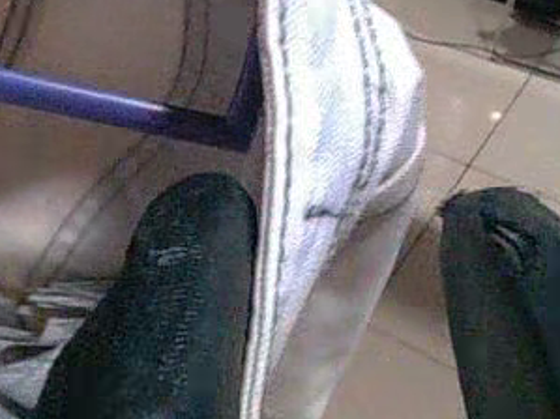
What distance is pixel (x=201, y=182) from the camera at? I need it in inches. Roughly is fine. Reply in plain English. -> Somewhere near 4 inches.
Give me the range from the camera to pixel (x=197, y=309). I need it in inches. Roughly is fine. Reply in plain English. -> Looks like 3 inches.
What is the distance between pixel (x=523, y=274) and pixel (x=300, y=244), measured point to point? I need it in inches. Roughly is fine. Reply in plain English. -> Just about 1 inch.
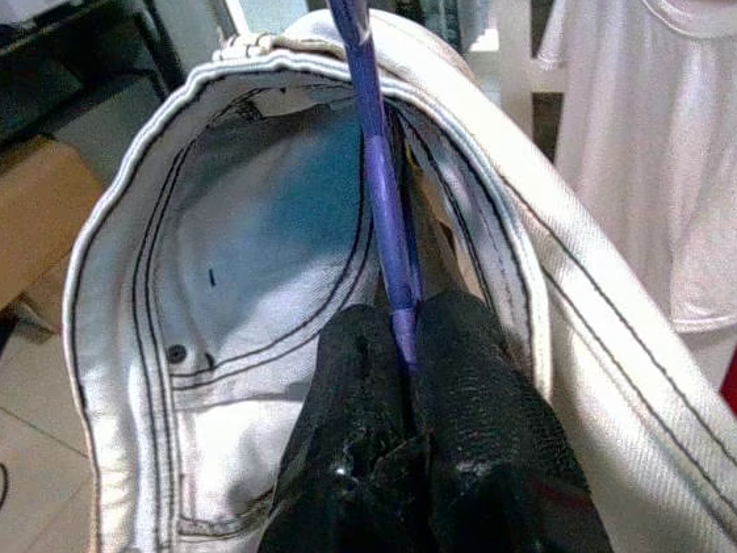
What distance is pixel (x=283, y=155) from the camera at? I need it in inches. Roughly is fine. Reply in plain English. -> Somewhere near 5 inches.
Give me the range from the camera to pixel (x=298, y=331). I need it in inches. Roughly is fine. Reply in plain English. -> Looks like 6 inches.
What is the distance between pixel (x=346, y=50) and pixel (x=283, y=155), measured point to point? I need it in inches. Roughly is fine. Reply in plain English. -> Just about 2 inches.
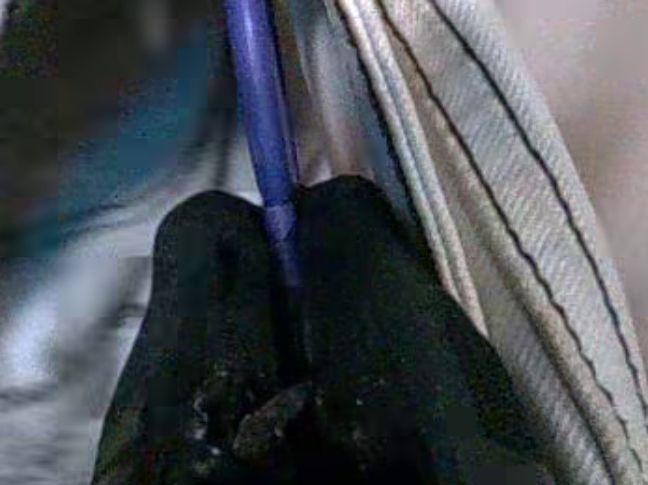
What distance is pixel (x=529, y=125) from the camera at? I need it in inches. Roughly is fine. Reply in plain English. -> Somewhere near 3 inches.
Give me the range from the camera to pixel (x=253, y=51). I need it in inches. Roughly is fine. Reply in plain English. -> Looks like 4 inches.
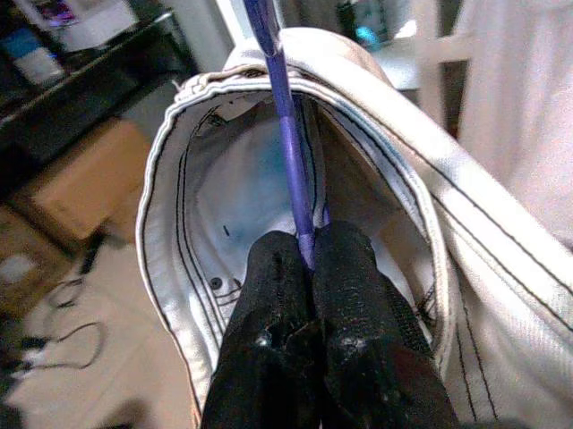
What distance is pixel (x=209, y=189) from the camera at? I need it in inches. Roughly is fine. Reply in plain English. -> Somewhere near 6 inches.
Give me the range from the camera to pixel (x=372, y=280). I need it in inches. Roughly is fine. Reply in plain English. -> Looks like 3 inches.
